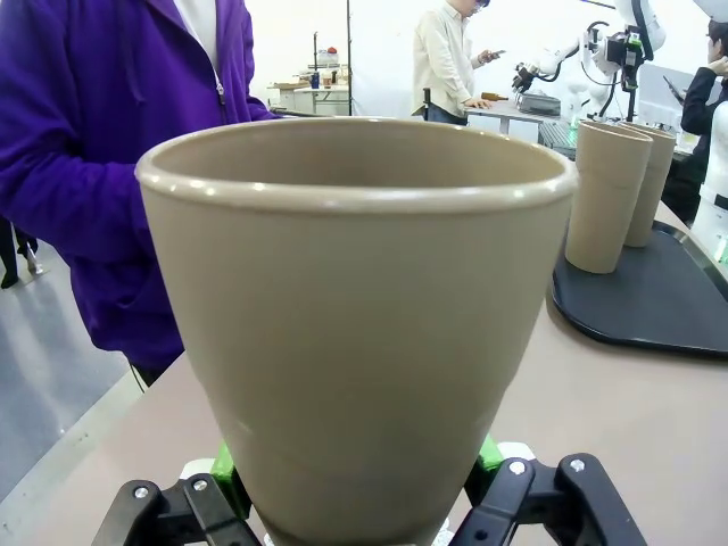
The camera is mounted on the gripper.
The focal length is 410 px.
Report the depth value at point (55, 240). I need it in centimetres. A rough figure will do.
40cm from the camera.
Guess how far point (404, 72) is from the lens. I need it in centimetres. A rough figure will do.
Depth: 295cm.
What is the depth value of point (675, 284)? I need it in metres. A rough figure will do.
Roughly 0.39m.
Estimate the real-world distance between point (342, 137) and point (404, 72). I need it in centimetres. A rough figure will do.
Estimated: 327cm.
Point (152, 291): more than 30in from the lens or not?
No.
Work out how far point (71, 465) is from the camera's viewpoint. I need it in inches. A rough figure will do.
It's about 41in away.
